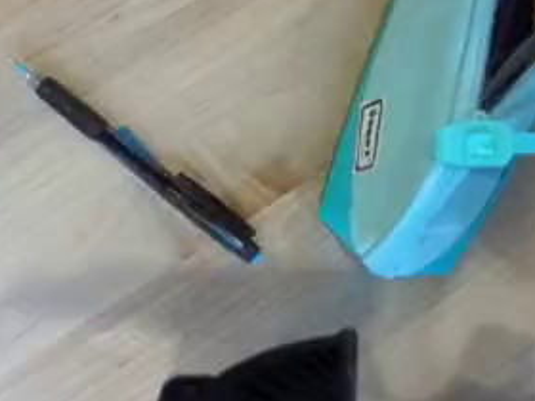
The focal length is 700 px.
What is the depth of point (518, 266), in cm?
38.2
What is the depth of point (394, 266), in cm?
33.0
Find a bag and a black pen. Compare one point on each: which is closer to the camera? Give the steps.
Bag: pixel (463, 119), depth: about 27.5 cm
Black pen: pixel (144, 163), depth: about 33.6 cm
Compare the depths: 27.5 < 33.6
Closer to the camera: bag
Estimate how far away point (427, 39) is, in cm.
29.6
